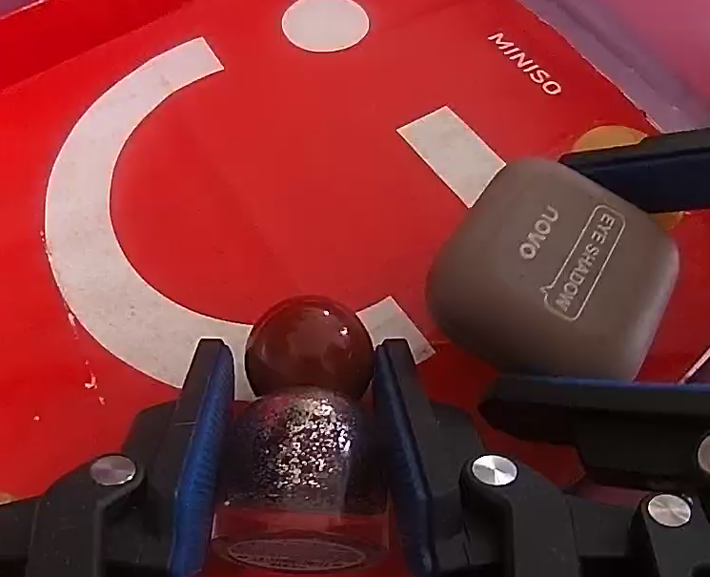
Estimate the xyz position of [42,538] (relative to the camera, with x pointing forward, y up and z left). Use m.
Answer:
(0.062, -0.033, 0.038)

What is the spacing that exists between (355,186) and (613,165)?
2.82 inches

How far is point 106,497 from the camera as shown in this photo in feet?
0.232

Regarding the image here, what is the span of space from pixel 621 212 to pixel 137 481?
106mm

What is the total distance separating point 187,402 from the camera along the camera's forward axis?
95mm

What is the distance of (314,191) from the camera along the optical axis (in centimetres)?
16.2

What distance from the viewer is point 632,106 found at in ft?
0.614

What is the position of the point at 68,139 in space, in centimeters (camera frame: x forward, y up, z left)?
(16.3, 4.5, 8.9)

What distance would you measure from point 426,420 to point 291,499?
25 mm

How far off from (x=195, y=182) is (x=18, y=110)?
0.239 ft

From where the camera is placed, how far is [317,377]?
4.22 inches

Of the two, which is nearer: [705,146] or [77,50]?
[705,146]

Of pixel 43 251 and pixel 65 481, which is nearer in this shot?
pixel 65 481

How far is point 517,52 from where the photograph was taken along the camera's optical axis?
0.195 metres

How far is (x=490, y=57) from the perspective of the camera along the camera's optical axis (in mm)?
193

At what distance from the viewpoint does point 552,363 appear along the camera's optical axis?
0.109 metres

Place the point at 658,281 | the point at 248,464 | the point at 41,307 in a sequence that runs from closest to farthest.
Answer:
the point at 248,464 → the point at 658,281 → the point at 41,307

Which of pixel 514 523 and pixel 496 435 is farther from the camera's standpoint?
pixel 496 435

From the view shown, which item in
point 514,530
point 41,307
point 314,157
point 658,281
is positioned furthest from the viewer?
point 314,157

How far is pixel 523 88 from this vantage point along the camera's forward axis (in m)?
0.187

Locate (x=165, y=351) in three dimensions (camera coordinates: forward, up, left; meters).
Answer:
(0.135, -0.016, 0.045)

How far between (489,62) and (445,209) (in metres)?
0.068

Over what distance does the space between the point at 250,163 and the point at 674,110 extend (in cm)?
15.4
